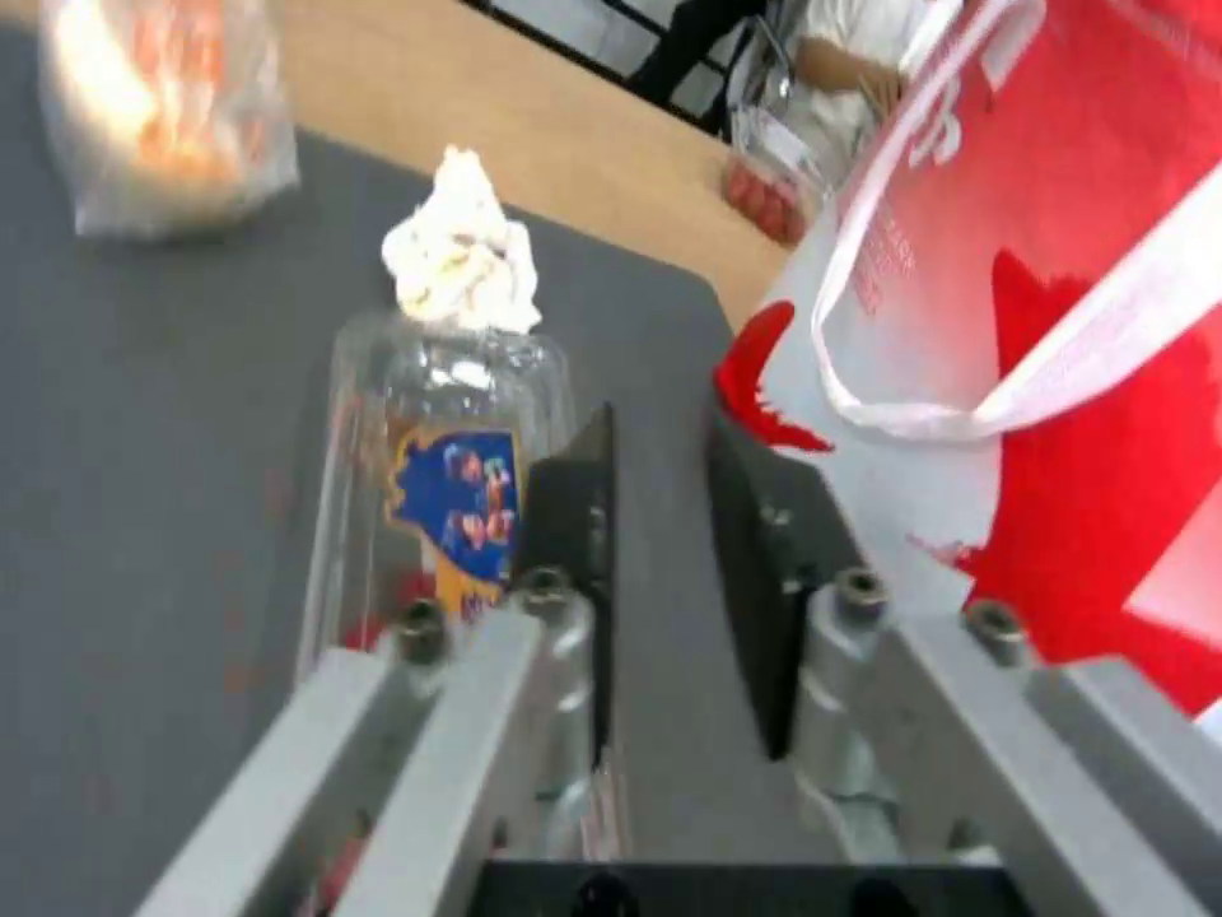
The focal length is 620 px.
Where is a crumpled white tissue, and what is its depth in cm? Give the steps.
Pixel: (462, 254)
Opposite edges: (382, 259), (527, 232)
Apparent size = √((527 − 382)² + (259 − 232)²) = 147 px
True size ≈ 8.9 cm
Distance from the camera = focal length × true size ÷ apparent size = 620 × 8.9 ÷ 147 = 37.5 cm
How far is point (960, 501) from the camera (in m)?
0.269
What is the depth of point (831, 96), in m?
1.614
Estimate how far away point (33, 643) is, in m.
0.191
